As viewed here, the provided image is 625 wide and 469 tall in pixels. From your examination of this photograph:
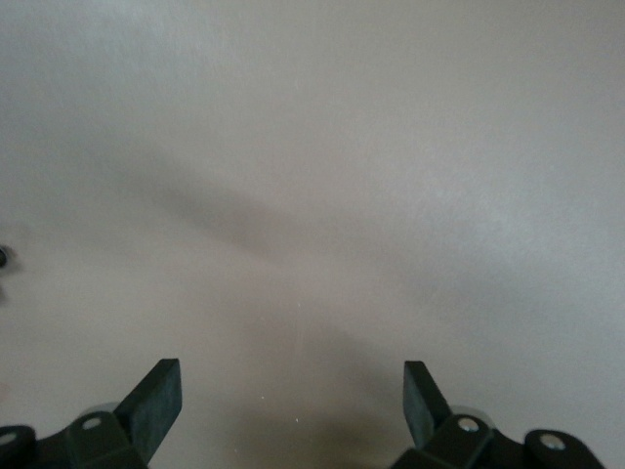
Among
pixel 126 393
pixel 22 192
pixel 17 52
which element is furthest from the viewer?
pixel 126 393

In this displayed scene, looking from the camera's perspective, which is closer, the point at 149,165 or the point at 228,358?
the point at 149,165

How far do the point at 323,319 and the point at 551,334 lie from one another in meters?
0.185

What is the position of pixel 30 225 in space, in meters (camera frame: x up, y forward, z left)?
(0.009, 0.261, 0.198)

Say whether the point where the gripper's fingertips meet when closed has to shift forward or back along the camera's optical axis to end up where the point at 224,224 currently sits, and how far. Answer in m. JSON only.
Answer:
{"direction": "forward", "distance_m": 0.103}

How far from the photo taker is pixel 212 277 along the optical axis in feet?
0.908

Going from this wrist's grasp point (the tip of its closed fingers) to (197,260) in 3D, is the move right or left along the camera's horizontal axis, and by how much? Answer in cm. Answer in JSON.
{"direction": "left", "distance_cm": 7.5}

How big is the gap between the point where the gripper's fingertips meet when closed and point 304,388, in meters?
0.153

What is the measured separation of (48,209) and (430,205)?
10.48 inches

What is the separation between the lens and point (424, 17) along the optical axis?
0.238 m

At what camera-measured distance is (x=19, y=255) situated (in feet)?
0.871

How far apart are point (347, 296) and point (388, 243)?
5.0 centimetres

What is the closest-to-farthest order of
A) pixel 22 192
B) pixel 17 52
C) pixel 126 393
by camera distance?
1. pixel 17 52
2. pixel 22 192
3. pixel 126 393

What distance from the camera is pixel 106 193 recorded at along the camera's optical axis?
0.845ft

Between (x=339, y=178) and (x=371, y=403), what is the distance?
18.7cm

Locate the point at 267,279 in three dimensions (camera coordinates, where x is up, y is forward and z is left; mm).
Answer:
(-30, 279, 36)

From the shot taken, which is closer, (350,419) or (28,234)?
(28,234)

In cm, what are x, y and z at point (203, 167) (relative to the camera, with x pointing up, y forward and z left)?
(4.8, 25.6, 7.6)

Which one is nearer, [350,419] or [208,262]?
[208,262]

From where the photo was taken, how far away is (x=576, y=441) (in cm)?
9.7

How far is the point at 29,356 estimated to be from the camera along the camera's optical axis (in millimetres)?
286

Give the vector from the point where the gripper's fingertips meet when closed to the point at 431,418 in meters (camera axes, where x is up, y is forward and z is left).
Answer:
(0.007, -0.049, -0.046)

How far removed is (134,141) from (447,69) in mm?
212

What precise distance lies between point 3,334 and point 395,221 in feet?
0.992

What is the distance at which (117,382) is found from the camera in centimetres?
29.6

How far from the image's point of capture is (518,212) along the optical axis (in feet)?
0.901

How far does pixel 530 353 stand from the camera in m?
0.307
